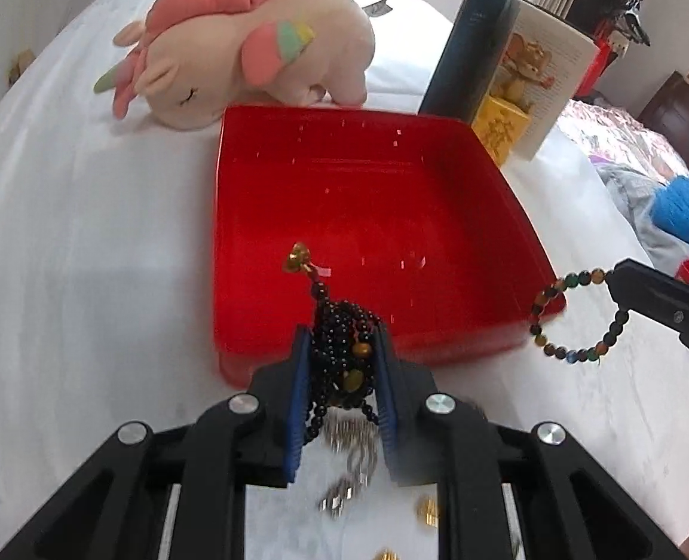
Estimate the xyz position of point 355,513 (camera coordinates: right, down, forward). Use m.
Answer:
(0.008, 0.155, 0.206)

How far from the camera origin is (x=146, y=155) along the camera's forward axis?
0.324m

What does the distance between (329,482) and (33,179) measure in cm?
40.2

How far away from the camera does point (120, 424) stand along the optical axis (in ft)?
0.659

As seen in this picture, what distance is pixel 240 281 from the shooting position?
0.277 m

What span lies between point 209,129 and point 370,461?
14.06 inches

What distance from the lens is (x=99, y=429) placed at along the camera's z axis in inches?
7.64

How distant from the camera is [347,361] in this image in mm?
115

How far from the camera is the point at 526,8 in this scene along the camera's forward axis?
0.308 meters

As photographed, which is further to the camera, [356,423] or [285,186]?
[285,186]

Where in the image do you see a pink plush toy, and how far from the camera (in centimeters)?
[250,46], 28.3 centimeters

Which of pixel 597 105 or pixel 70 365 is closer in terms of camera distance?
pixel 70 365

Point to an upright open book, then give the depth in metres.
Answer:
(518, 75), 0.354 metres

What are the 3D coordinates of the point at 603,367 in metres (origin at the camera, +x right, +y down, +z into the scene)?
(0.267, 0.097, 0.304)

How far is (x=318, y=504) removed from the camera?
20.6cm

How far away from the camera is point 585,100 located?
1.843 m

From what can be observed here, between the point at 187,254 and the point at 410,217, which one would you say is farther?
the point at 410,217

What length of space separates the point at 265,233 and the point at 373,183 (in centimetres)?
13.1

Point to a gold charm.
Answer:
(299,257)

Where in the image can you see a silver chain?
[351, 482]

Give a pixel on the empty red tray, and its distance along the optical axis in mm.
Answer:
(278, 213), 320 mm

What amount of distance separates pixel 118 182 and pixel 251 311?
193mm
